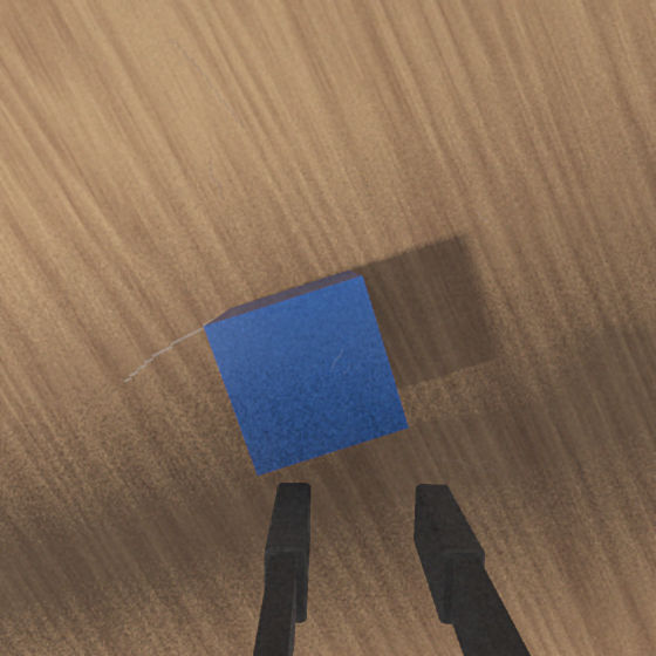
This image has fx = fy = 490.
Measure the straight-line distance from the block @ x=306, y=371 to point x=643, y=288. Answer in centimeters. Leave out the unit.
9.3
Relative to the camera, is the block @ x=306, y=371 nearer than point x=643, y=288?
yes
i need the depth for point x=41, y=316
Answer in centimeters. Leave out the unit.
12.2
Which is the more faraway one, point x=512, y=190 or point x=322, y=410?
point x=512, y=190
